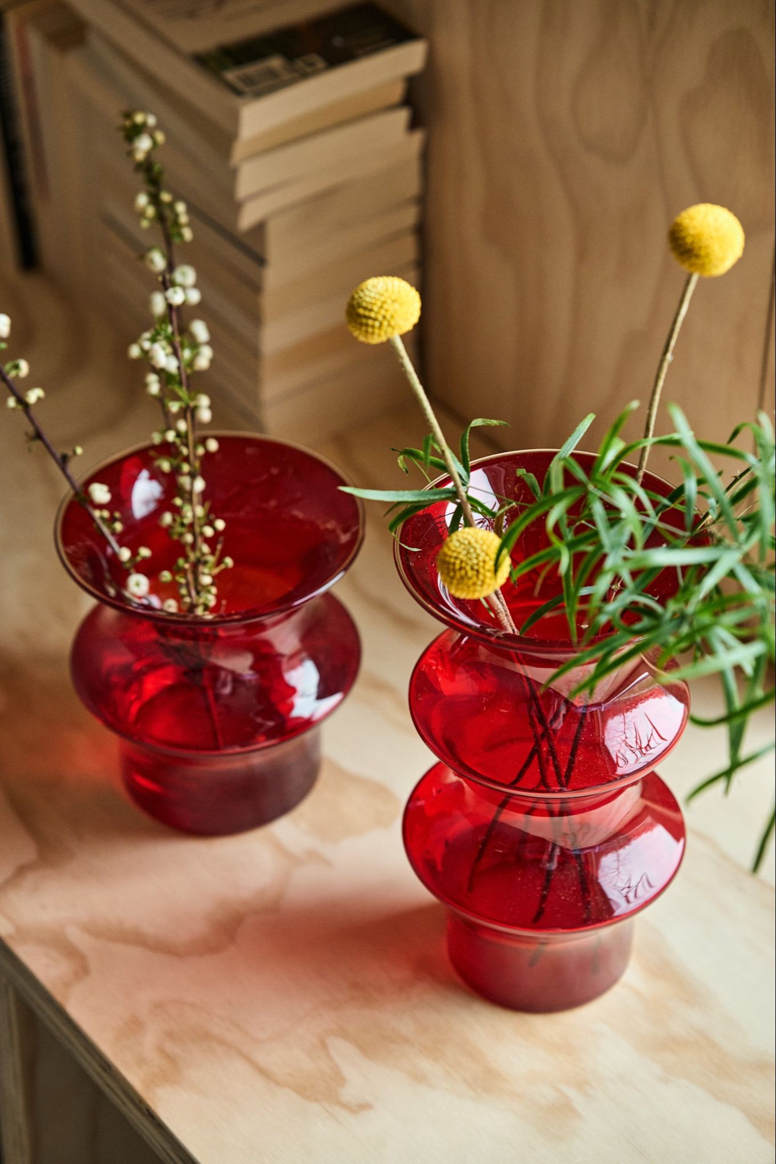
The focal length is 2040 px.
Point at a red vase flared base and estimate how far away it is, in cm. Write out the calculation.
Location: (541, 882)
Edges: (418, 876), (667, 885)
Apparent size = √((667 − 418)² + (885 − 876)²) = 249 px
Real size ≈ 10.8 cm
Distance from the camera = focal length × real size / apparent size = 2040 × 10.8 / 249 = 88.5 cm
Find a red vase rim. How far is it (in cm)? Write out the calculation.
Location: (228, 616)
Edges: (58, 553), (363, 534)
Apparent size = √((363 − 58)² + (553 − 534)²) = 306 px
Real size ≈ 13.3 cm
Distance from the camera = focal length × real size / apparent size = 2040 × 13.3 / 306 = 88.7 cm
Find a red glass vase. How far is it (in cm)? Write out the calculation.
Location: (535, 777)
Edges: (484, 461), (568, 1006)
Apparent size = √((568 − 484)² + (1006 − 461)²) = 551 px
Real size ≈ 23.3 cm
Distance from the camera = focal length × real size / apparent size = 2040 × 23.3 / 551 = 86.3 cm
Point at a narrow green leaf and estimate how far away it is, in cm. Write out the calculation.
Location: (400, 495)
Edges: (341, 490), (455, 496)
Apparent size = √((455 − 341)² + (496 − 490)²) = 114 px
Real size ≈ 4.2 cm
Distance from the camera = focal length × real size / apparent size = 2040 × 4.2 / 114 = 75.2 cm
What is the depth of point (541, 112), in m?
1.079
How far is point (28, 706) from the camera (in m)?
1.066
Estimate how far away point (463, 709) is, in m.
0.839
